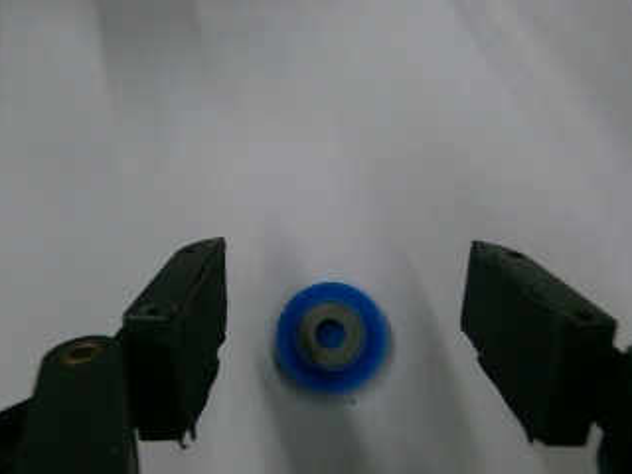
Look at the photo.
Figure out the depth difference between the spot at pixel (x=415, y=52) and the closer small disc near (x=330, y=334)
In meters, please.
0.047
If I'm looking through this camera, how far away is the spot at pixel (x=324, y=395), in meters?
0.117
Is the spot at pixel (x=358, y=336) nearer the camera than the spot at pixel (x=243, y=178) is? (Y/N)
Y.
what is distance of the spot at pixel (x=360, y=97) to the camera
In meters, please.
0.158
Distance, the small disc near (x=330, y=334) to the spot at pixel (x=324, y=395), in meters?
0.017
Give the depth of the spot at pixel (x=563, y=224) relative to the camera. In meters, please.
0.134
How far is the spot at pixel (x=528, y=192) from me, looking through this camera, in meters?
0.139
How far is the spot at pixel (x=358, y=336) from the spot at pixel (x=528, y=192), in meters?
0.074
